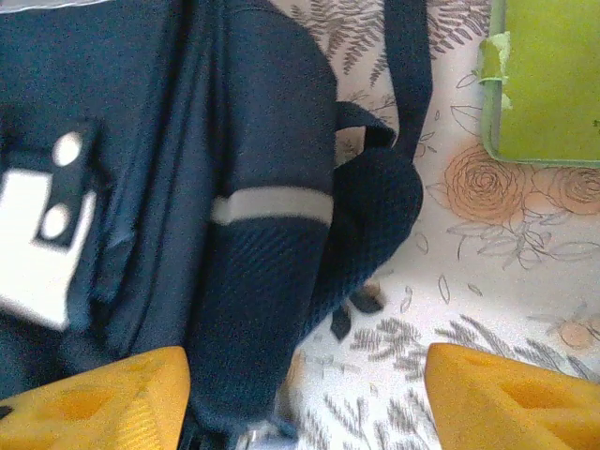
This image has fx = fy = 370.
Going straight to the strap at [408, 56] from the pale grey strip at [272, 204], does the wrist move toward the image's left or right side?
right
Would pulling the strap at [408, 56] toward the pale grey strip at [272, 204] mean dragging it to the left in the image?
yes
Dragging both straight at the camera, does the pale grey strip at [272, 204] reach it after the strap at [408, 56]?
no
